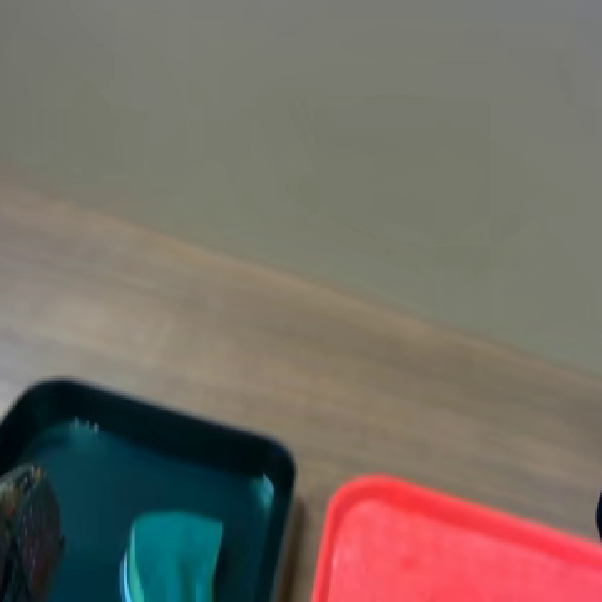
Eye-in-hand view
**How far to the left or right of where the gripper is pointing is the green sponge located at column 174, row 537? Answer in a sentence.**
Seen from the wrist camera, the green sponge located at column 174, row 537 is offset from the fingertips by 0.089 m to the left.

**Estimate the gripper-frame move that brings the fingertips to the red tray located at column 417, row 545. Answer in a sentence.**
In the end effector's own frame, reaching the red tray located at column 417, row 545 takes a move of 0.063 m to the right, 0.256 m down and 0.201 m forward.

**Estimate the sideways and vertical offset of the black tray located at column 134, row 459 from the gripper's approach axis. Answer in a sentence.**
In the gripper's own frame, pointing the fingers straight at the black tray located at column 134, row 459 calls for a shift of 0.136 m to the left and 0.190 m down.

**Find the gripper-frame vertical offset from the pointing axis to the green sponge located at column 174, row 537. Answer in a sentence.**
The up/down offset of the green sponge located at column 174, row 537 from the tool axis, in the gripper's frame, is 0.187 m down.

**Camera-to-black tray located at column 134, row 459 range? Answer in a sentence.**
The camera is separated from the black tray located at column 134, row 459 by 0.375 m.

